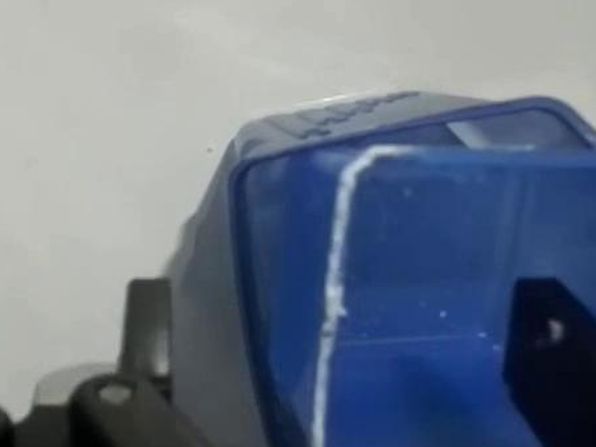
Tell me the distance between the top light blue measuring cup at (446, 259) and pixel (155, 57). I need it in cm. 9.4 centimetres.
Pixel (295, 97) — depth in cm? 24.8 centimetres.
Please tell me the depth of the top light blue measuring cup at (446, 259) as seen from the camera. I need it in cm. 18.6 centimetres.
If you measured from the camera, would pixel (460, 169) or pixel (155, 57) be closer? Pixel (460, 169).
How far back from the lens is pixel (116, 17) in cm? 23.3 centimetres.
